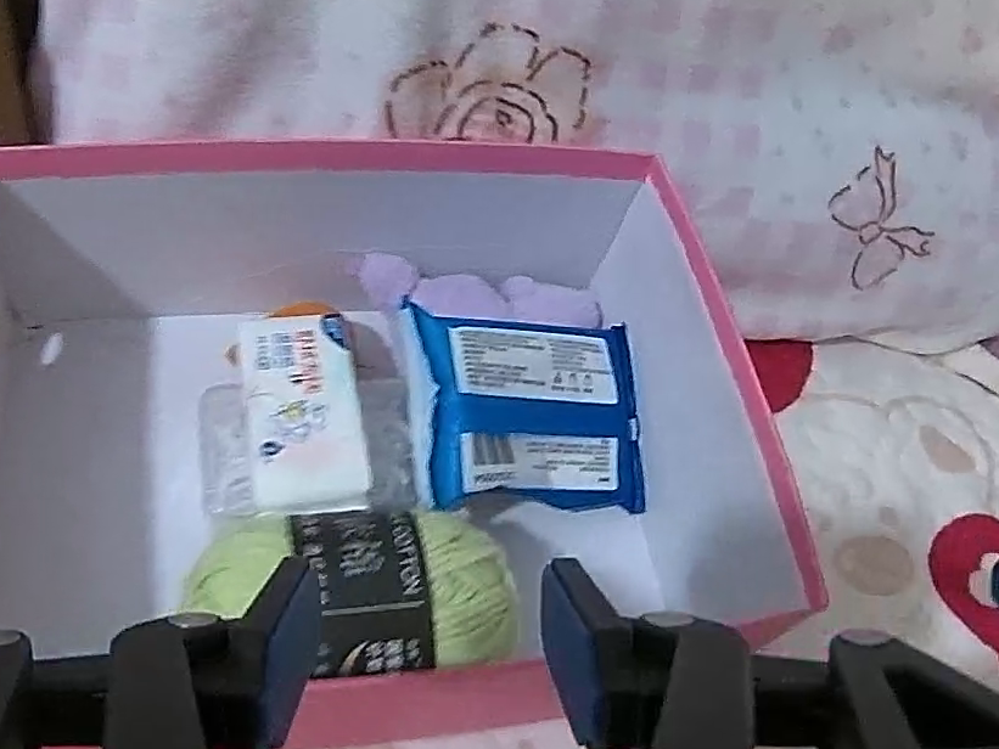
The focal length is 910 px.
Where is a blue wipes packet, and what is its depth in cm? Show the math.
Position in the image: (532, 409)
Edge pixels: (520, 500), (526, 324)
Span in pixels = sqrt((526 - 520)**2 + (500 - 324)**2) = 176 px
Actual span ~ 7.0 cm
Distance from the camera = focal length * actual span / span in pixels = 910 * 7.0 / 176 = 36.2 cm
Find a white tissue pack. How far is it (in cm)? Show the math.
Position in the image: (301, 418)
Edge pixels: (244, 415), (359, 402)
Span in pixels = sqrt((359 - 244)**2 + (415 - 402)**2) = 116 px
Actual span ~ 4.2 cm
Distance from the camera = focal length * actual span / span in pixels = 910 * 4.2 / 116 = 32.9 cm
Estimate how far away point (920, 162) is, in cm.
40.6
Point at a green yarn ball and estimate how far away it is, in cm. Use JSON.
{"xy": [360, 576], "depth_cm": 27.9}
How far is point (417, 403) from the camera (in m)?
0.345
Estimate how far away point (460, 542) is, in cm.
29.4
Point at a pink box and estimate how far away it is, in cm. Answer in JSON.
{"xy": [739, 395], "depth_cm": 31.6}
